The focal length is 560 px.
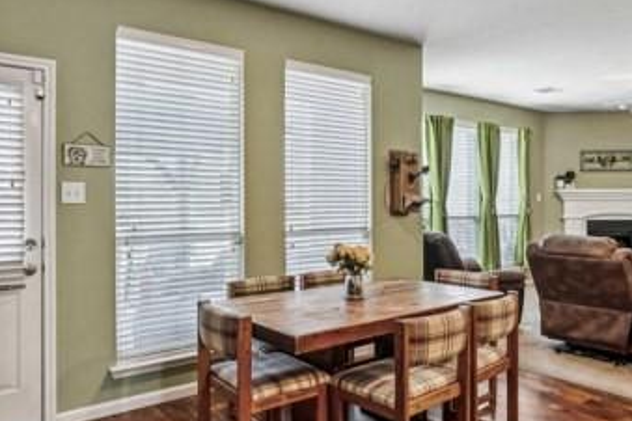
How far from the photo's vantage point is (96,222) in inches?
133

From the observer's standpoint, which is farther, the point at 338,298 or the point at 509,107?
the point at 509,107

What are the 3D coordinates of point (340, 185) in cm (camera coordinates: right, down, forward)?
(20, -20, 455)

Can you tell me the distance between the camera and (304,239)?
170 inches

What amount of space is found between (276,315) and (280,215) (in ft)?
5.21

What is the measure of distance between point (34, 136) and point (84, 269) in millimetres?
801

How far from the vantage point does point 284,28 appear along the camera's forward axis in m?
4.19

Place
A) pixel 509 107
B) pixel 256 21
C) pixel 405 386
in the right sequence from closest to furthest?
pixel 405 386, pixel 256 21, pixel 509 107

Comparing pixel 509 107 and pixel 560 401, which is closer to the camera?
pixel 560 401

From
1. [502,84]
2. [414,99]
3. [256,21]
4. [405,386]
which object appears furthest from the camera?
[502,84]

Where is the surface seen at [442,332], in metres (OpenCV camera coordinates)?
(0.53, 0.51, 2.32)

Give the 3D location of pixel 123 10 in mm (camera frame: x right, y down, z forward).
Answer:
(-1173, -1226, 3478)

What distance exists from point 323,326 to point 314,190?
2070mm

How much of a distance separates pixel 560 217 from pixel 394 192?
495cm

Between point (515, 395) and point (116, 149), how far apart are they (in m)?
2.67

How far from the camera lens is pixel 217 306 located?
107 inches

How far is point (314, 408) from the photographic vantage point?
2.72 m

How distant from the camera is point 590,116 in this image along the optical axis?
8.58 m

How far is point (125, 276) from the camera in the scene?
3.48m

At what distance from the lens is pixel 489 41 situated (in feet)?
16.5

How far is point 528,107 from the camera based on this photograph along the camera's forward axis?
829cm

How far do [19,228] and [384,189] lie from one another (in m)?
2.83

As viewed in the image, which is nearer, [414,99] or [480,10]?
[480,10]
